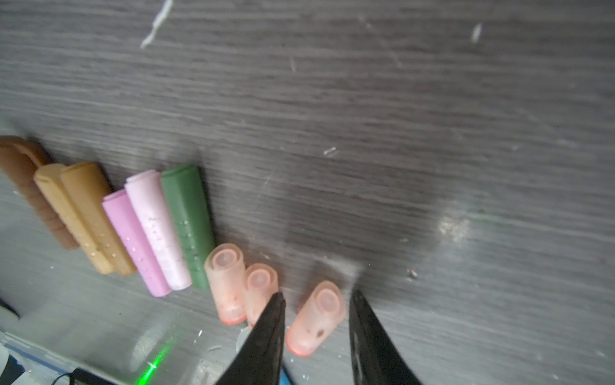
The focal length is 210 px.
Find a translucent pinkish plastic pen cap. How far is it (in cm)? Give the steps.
Pixel: (225, 266)
Opposite edges: (221, 244), (233, 324)
Size in pixels = sqrt((233 - 221)^2 + (324 - 244)^2) = 81 px
Real size ≈ 3.6 cm
Depth = focal length * real size / size in pixels = 210 * 3.6 / 81 = 9.3 cm
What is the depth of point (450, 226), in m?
0.069
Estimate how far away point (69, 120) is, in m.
0.091
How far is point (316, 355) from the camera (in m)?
0.126
